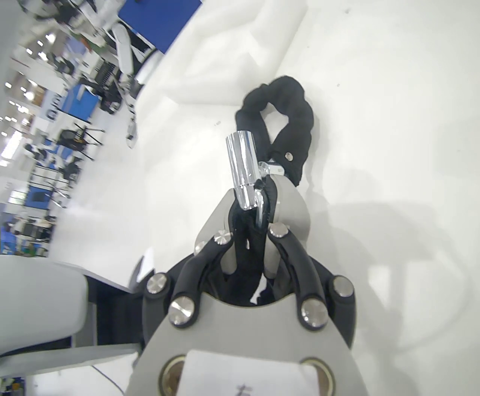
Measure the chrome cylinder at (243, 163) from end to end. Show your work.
True size ~ 5.0 cm
Endpoints: (238, 130), (251, 208)
Size in pixels = sqrt((251 - 238)**2 + (208 - 130)**2) = 79 px
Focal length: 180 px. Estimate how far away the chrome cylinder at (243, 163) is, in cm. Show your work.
Depth = focal length * true size / size in pixels = 180 * 5.0 / 79 = 11.4 cm
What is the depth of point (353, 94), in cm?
15.6
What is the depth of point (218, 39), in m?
0.321
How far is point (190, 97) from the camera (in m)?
0.306
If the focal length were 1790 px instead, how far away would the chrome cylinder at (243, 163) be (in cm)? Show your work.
Depth = focal length * true size / size in pixels = 1790 * 5.0 / 79 = 113.3 cm
